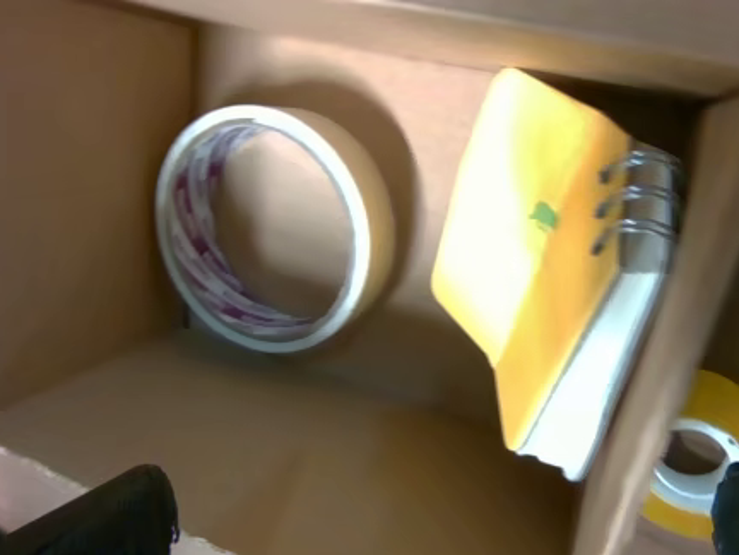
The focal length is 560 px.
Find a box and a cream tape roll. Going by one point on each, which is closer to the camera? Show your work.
Box: pixel (351, 482), depth ≈ 18.2 cm
Cream tape roll: pixel (248, 322), depth ≈ 22.0 cm
Comparison: 18.2 < 22.0
Closer: box
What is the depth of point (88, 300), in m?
0.200
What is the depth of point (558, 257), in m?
0.150
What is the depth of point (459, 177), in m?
0.195
